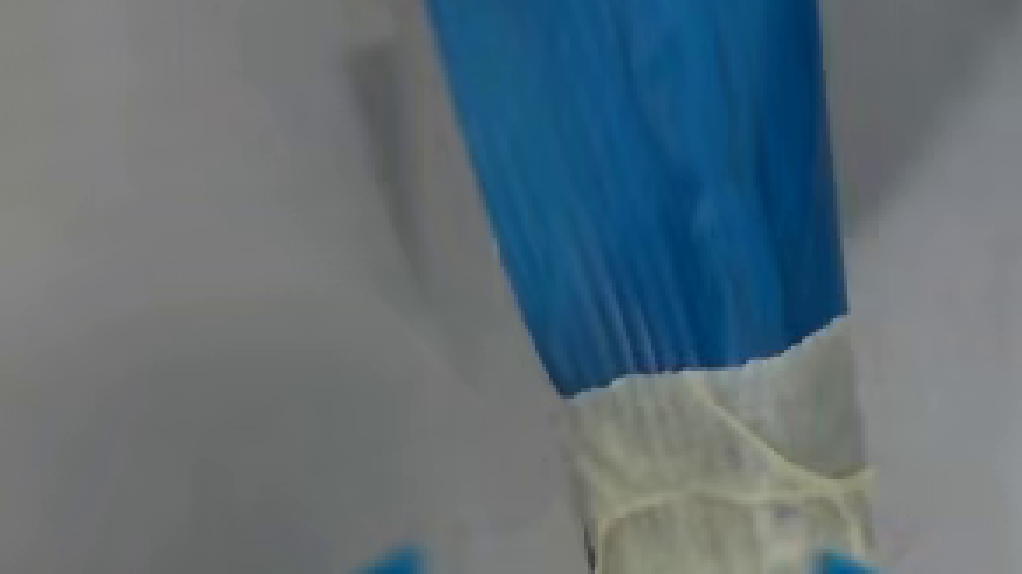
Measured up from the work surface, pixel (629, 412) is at 2.4in.
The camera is 9.2in above the work surface.
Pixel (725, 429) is 2.5in above the work surface.
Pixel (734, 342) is 2.5in above the work surface.
